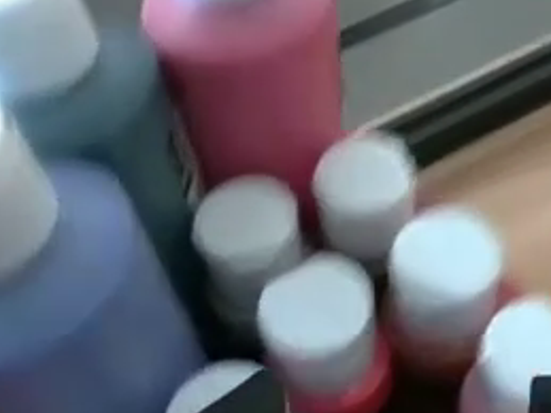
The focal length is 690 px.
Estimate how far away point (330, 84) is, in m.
0.186
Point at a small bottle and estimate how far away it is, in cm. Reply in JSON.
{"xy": [30, 307], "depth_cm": 12.0}
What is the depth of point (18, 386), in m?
0.122
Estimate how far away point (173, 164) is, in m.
0.174
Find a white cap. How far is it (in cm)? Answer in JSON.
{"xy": [7, 5], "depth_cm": 13.3}
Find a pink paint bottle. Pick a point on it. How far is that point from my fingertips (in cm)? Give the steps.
Where the fingertips would meet: pixel (410, 401), depth ≈ 11.0 cm
Pink paint bottle: pixel (239, 5), depth ≈ 16.4 cm
Forward = object depth − fingertip depth = 16.4 − 11.0 = 5.4 cm
Right of the fingertips ≈ -3.6 cm
Down from the fingertips ≈ -8.5 cm
Total distance = √(forward² + right² + down²) = √(5.4² + (-3.6)² + (-8.5)²) = 10.7 cm
